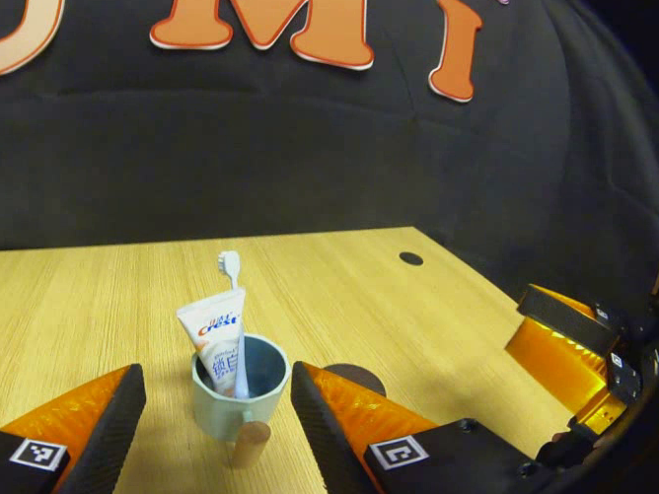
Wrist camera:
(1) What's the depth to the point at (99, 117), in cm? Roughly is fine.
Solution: 33
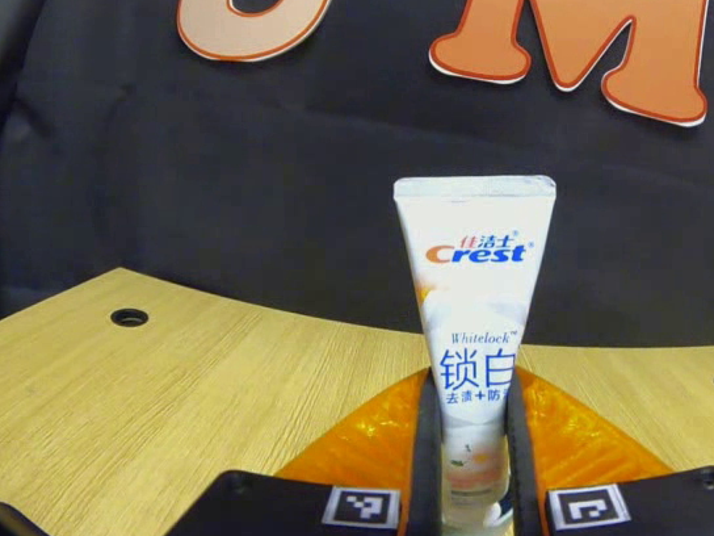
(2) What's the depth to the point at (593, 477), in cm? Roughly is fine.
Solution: 8
